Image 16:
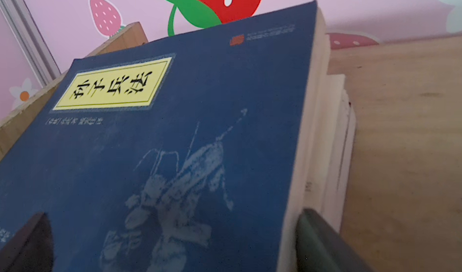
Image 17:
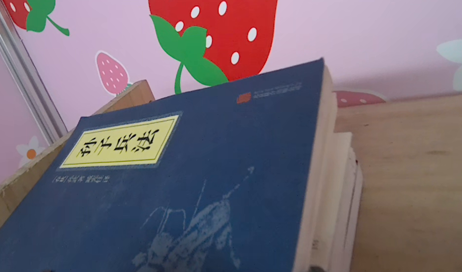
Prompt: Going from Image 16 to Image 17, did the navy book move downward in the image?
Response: Yes

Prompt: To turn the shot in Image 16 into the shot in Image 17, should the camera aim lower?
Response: No

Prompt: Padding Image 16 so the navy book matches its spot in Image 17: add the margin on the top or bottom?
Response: Top

